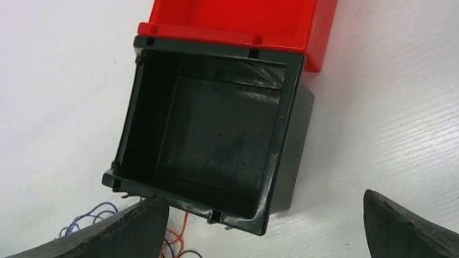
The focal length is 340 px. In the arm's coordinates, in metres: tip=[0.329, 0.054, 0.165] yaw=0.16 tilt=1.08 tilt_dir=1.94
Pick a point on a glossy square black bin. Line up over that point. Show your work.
Glossy square black bin: at (214, 134)
Spot straight below the gripper: (332, 206)
Gap right in the picture ≈ -0.105 m
Gap up in the picture ≈ 0.069 m
Picture right, in the arm's axes = (cos(yaw), sin(yaw)) = (cos(0.16), sin(0.16)) = (0.987, 0.159)
Picture up, in the arm's axes = (-sin(yaw), cos(yaw)) = (-0.159, 0.987)
Move = gap right * picture right + gap up * picture up = -0.105 * (0.987, 0.159) + 0.069 * (-0.159, 0.987) = (-0.115, 0.051) m
New position = tip + move = (0.329, 0.054) + (-0.115, 0.051) = (0.214, 0.105) m
Distance to move = sqrt((-0.115)^2 + 0.051^2) = 0.126 m
Lined up to begin with (within 0.02 m)? 0.126 >= 0.02, so no
